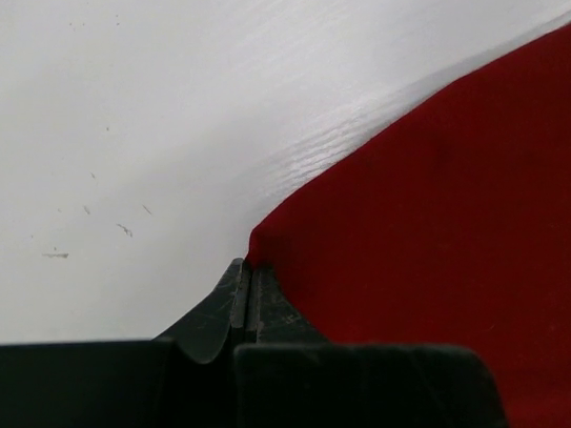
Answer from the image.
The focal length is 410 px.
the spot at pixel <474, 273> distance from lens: 16.3 centimetres.
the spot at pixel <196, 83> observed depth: 18.4 centimetres.
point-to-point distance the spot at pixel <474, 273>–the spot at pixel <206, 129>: 12.9 centimetres.
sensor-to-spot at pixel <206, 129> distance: 18.8 centimetres.
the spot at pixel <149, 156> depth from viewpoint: 20.1 centimetres.
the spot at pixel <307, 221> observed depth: 17.7 centimetres.
